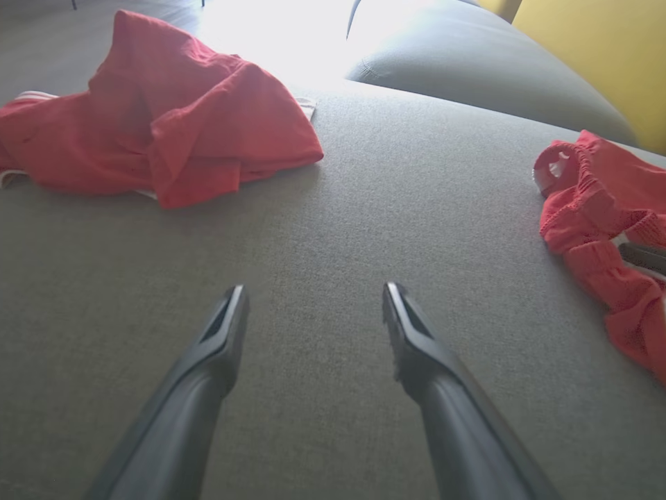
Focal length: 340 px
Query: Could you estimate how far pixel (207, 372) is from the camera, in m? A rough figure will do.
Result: 0.07
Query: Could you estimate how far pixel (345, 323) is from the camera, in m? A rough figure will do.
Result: 0.18
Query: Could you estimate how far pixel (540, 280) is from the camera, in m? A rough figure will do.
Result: 0.21
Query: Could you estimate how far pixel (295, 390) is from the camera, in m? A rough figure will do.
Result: 0.15
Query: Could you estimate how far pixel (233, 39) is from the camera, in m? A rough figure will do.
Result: 1.56
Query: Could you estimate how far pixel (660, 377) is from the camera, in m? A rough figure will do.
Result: 0.18
